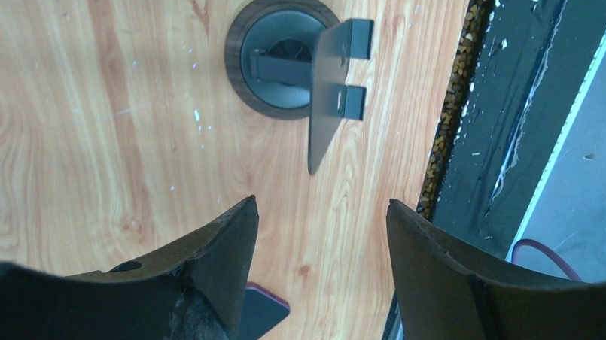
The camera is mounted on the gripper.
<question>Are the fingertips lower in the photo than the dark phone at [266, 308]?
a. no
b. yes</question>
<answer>a</answer>
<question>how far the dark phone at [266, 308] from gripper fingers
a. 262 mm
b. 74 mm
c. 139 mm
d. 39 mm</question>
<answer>a</answer>
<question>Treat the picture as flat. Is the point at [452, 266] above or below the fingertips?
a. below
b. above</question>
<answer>a</answer>
